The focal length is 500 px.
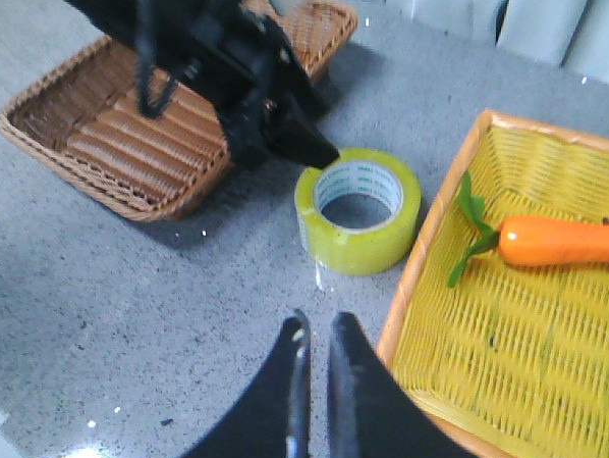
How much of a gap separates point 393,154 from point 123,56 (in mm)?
330

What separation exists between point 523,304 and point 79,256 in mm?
403

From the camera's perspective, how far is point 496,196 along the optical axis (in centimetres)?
47.0

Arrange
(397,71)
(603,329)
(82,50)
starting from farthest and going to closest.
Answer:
1. (397,71)
2. (82,50)
3. (603,329)

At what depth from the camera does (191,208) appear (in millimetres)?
488

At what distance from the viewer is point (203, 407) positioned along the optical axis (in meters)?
0.394

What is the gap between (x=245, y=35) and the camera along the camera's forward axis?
0.317 meters

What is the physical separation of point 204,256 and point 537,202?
316 mm

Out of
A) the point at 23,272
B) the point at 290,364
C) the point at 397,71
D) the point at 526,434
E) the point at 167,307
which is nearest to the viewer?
the point at 290,364

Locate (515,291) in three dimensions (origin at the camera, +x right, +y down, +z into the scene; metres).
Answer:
(0.176, 0.052, 0.418)

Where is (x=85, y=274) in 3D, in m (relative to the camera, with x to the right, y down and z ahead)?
(-0.204, 0.042, 0.470)

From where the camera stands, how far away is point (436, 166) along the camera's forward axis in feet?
1.678

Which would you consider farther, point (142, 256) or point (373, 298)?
point (142, 256)

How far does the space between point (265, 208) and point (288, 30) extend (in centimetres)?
24.6

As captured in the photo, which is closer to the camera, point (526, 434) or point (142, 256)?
point (526, 434)

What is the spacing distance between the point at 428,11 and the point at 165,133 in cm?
36.0

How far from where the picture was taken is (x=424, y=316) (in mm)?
379

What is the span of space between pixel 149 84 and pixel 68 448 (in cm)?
27.8

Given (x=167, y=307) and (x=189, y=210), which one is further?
(x=189, y=210)

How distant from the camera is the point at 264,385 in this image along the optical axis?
3.29 inches

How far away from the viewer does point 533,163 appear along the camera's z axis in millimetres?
452

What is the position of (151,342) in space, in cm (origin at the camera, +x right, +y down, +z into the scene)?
(-13.0, 9.6, 42.8)

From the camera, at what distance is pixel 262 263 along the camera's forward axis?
18.19 inches
